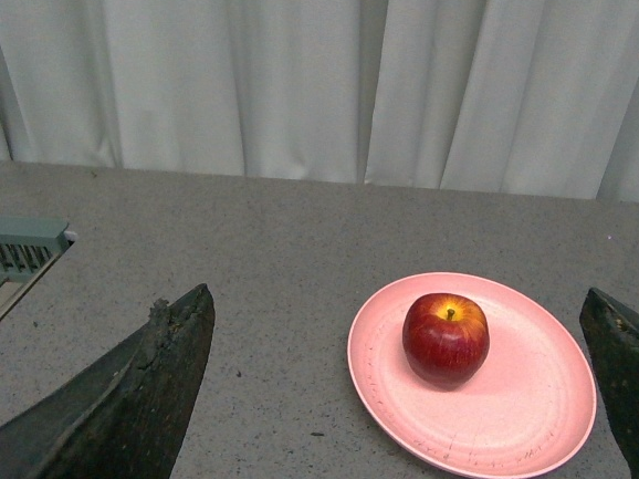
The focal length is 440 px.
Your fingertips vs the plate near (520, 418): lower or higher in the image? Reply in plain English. In the image, the fingertips appear higher than the plate near (520, 418).
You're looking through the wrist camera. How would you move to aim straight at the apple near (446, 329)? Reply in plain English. You'd go 70 mm to the right and 202 mm down.
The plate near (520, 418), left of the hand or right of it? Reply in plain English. Easy: right.
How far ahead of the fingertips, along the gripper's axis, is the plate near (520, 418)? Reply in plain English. Close to 167 mm.
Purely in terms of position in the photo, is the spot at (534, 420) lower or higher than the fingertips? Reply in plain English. The spot at (534, 420) is lower in the photo.
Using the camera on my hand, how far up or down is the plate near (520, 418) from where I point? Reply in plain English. Nudge it 275 mm down.
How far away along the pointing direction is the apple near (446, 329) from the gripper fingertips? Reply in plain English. Still 201 mm.
